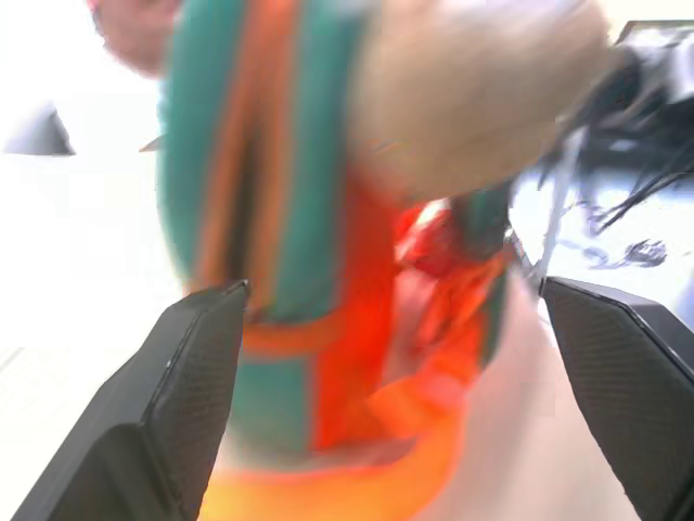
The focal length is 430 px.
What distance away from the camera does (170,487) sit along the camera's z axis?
0.06 metres

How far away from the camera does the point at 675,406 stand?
0.06 m

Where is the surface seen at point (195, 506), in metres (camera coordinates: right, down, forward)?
(-0.025, 0.040, 0.070)

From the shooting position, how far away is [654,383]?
6.5cm

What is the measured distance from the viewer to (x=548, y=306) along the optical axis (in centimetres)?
10.2

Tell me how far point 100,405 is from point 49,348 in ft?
1.08

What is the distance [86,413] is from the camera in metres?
0.06

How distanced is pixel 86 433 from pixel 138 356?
1.3 centimetres

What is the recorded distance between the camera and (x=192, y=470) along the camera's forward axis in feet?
0.22

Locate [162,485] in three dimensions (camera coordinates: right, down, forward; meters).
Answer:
(-0.026, 0.032, 0.061)

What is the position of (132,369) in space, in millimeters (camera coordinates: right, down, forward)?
(-32, 16, 64)

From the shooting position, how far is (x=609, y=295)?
0.264 feet

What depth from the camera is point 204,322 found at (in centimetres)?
7.4

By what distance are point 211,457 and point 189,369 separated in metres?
0.02

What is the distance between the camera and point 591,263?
1023 mm
